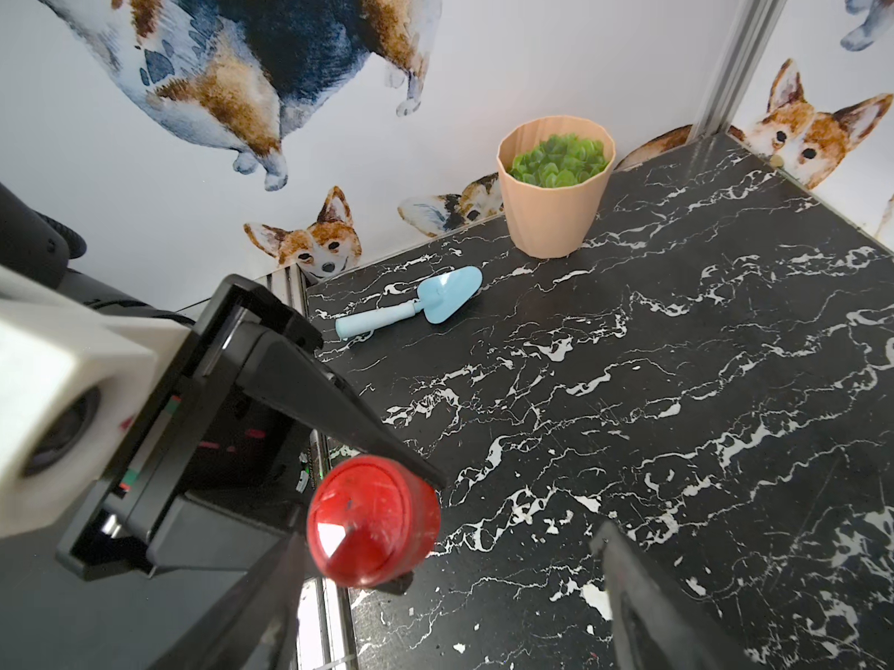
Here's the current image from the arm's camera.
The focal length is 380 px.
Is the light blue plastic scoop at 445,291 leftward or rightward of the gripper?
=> Left.
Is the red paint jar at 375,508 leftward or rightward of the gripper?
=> Left.
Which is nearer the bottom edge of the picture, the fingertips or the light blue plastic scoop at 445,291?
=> The fingertips are closer to the bottom edge than the light blue plastic scoop at 445,291.
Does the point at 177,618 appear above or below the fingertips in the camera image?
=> In the camera image, the point at 177,618 is below the fingertips.
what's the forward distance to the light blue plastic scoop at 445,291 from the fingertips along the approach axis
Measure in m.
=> 0.406 m in the pointing direction.
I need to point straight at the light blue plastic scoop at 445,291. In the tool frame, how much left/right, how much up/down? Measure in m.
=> Go 0.016 m left and 0.081 m down.
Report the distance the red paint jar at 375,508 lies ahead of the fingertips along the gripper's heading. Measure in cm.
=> Around 1.0 cm forward.
